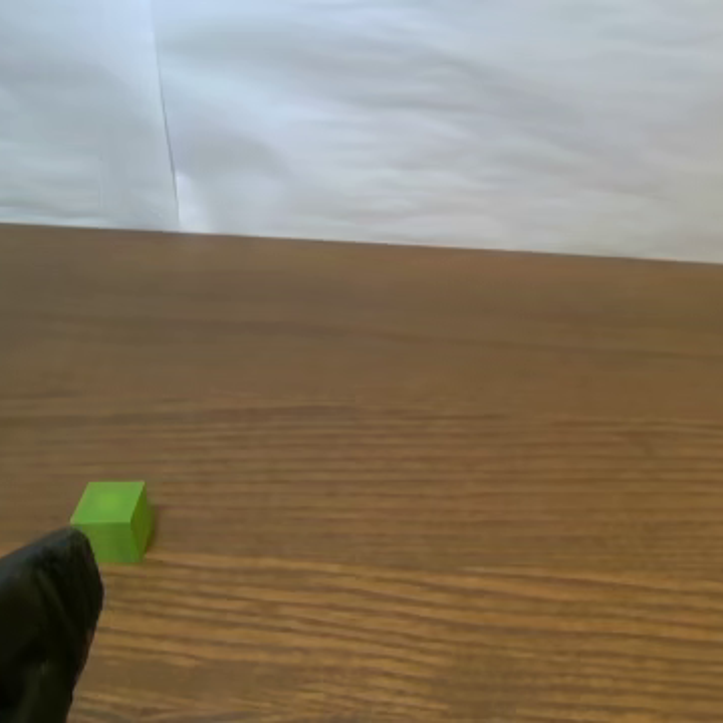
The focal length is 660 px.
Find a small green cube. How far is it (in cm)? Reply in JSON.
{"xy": [113, 513], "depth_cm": 29.2}
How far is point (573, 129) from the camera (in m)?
0.578
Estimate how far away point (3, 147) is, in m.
0.596
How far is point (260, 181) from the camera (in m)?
0.610
